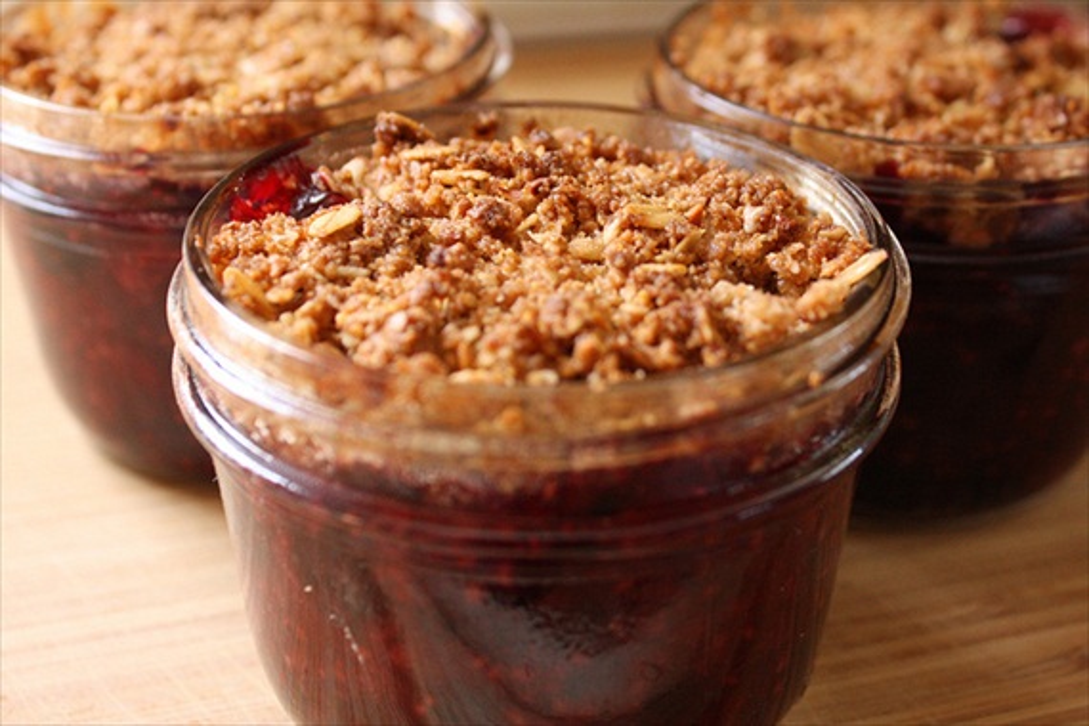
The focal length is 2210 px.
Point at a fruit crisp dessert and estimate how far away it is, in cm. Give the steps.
Location: (539, 256)
Edge pixels: (207, 251), (877, 262)
Size in pixels = sqrt((877 - 207)^2 + (262 - 251)^2) = 670 px
Physical size ≈ 7.8 cm
Distance from the camera = focal length * physical size / size in pixels = 2210 * 7.8 / 670 = 25.7 cm
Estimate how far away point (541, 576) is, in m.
0.235
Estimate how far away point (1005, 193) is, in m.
0.293
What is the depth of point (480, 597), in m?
0.238
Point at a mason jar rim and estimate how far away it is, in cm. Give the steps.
Location: (763, 365)
Edge pixels: (178, 274), (906, 285)
Size in pixels = sqrt((906 - 178)^2 + (285 - 274)^2) = 728 px
Physical size ≈ 8.1 cm
Distance from the camera = focal length * physical size / size in pixels = 2210 * 8.1 / 728 = 24.6 cm
